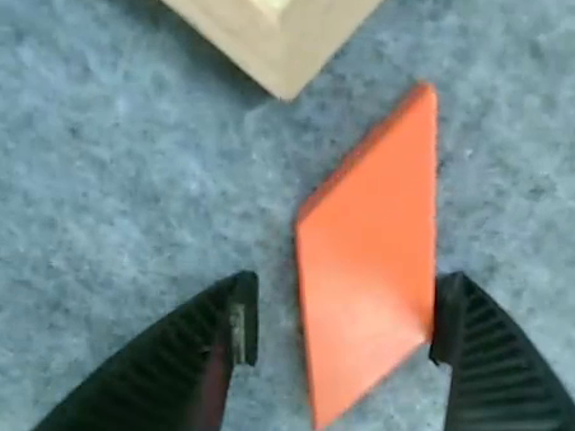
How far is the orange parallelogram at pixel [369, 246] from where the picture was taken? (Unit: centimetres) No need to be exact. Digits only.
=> 11
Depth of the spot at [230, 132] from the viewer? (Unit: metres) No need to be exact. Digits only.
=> 0.11
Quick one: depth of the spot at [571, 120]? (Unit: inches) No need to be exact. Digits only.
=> 4
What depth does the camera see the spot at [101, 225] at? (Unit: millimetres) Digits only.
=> 115
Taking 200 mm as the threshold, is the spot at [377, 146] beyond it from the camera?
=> No
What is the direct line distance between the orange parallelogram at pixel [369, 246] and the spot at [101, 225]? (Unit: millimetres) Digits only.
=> 53
